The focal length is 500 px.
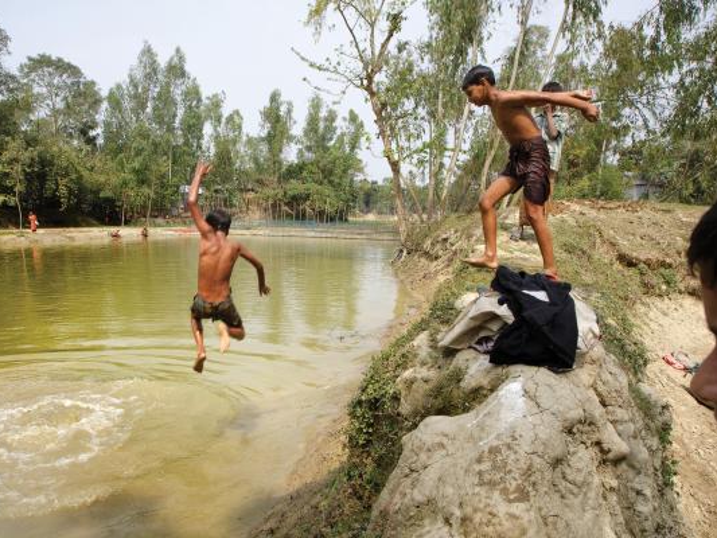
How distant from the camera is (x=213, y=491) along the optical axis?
5.20m

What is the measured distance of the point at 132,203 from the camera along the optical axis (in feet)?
150

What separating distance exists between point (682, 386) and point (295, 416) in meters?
5.01

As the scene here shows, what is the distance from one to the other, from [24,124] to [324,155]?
111ft

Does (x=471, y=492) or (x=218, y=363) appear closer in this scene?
(x=471, y=492)

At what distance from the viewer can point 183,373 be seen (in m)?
8.77

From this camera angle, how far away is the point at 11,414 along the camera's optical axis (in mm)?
6836

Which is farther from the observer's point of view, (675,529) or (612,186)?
(612,186)

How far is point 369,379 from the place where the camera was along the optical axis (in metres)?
5.05

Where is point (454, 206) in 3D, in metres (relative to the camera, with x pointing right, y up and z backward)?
(6.43, 4.27, -34.89)

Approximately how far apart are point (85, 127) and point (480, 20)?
170 feet

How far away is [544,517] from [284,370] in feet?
21.8

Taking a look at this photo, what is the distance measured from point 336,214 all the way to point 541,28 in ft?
116

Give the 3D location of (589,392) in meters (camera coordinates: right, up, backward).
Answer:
(1.57, -0.84, -3.57)

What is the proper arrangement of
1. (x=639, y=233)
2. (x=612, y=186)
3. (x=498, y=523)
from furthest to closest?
1. (x=612, y=186)
2. (x=639, y=233)
3. (x=498, y=523)

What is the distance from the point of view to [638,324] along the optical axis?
859 cm

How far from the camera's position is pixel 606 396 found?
3772 millimetres

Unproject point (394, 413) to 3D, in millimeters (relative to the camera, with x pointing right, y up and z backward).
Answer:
(308, -1269, -4437)

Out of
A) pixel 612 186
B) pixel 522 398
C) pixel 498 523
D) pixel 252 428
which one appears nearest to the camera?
pixel 498 523

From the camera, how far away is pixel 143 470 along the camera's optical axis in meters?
5.64

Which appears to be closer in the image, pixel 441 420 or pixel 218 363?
pixel 441 420

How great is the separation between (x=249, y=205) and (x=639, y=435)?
59.7 meters

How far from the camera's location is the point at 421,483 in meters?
2.94
